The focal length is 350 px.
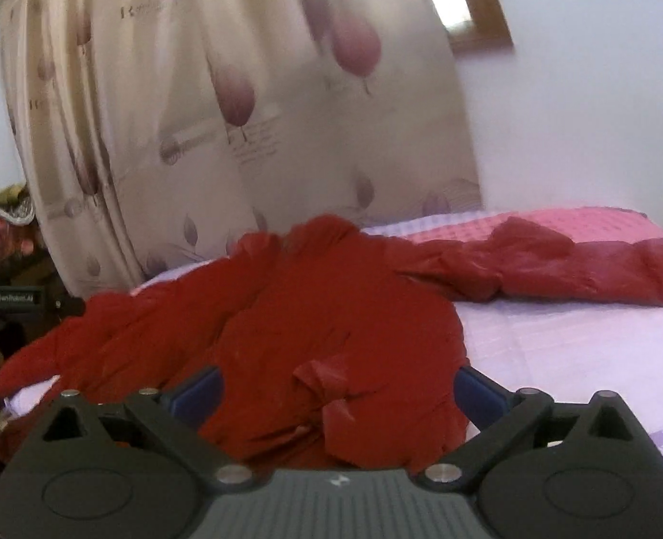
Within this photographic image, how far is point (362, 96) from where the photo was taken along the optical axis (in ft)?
2.041

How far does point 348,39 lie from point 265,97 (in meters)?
0.207

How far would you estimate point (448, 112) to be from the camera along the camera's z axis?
60.7 cm

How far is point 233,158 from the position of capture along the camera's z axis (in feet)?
2.444

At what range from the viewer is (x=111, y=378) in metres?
0.346

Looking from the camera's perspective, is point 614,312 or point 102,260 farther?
point 102,260

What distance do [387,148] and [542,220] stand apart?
0.318m

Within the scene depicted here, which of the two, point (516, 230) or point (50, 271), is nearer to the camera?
point (516, 230)

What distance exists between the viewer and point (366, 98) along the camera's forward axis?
0.623 m

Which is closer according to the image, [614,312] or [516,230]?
[614,312]

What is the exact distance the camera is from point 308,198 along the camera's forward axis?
774 mm

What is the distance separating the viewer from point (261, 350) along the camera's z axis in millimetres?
336

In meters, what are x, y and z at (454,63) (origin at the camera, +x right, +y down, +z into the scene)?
(0.226, -0.387, 0.570)

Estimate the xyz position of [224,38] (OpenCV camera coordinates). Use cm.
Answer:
(-22.6, -48.8, 62.5)

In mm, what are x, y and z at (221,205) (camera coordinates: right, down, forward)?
(-277, -164, 880)

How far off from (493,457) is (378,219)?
697 mm

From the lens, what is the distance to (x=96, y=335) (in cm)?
50.3

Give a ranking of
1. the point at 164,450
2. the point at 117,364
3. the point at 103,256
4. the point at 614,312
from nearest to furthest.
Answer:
the point at 164,450, the point at 614,312, the point at 117,364, the point at 103,256

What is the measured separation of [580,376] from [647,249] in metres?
0.215

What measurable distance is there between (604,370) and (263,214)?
734mm

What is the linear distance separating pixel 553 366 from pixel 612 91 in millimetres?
605

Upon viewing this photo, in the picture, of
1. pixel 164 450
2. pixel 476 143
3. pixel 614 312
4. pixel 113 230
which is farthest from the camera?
pixel 113 230

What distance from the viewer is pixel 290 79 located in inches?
25.86
